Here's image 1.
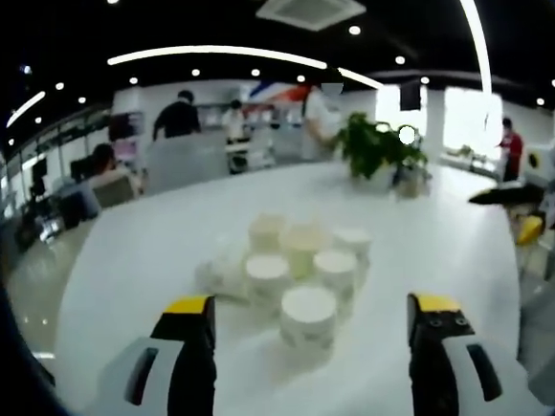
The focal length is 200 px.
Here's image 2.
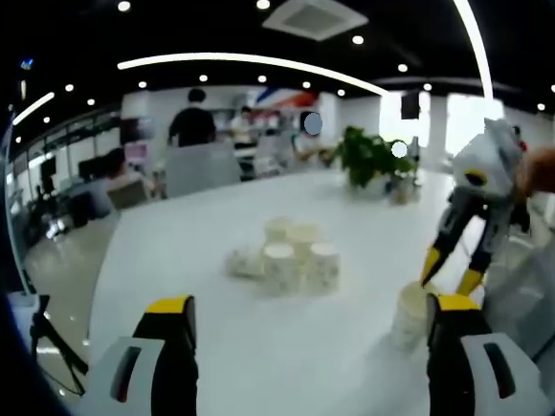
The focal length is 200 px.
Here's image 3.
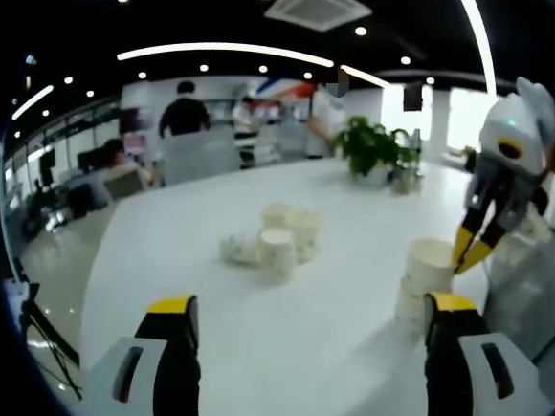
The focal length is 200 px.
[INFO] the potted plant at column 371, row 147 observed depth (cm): 69.8
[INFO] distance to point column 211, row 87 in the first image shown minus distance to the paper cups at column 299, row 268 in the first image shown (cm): 387.7
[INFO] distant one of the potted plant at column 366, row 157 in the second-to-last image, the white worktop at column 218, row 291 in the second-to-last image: potted plant
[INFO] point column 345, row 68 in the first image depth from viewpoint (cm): 407.6
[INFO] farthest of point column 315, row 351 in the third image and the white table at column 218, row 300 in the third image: white table at column 218, row 300 in the third image
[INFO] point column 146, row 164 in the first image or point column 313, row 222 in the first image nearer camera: point column 313, row 222 in the first image
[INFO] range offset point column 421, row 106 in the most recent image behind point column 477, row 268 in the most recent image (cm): 117.4
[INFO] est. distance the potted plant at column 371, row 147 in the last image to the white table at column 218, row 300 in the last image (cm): 71.5
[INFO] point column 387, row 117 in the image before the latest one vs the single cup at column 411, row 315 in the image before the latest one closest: single cup at column 411, row 315 in the image before the latest one
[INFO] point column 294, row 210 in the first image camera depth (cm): 59.2
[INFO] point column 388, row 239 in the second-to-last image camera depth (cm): 50.6
